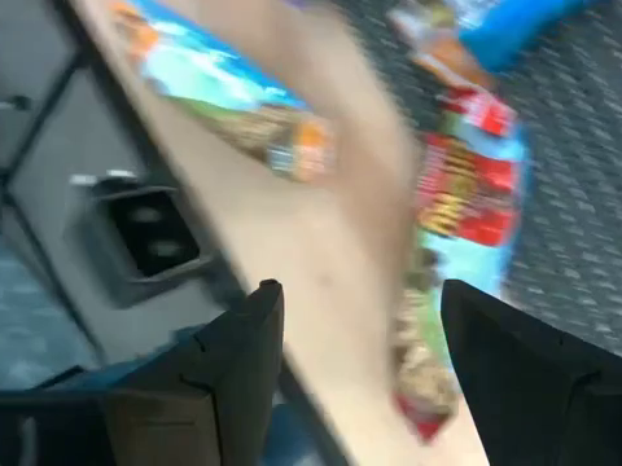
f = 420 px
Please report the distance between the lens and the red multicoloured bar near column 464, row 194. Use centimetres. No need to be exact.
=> About 14 cm.
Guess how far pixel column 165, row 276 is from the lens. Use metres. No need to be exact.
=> Looks like 0.19 m.
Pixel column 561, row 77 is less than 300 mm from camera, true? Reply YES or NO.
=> YES
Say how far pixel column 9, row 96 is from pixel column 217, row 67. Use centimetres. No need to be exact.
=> About 200 cm.
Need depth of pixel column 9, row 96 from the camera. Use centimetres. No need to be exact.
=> 173 cm or so.
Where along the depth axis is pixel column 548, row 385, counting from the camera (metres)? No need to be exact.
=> Roughly 0.06 m from the viewpoint.
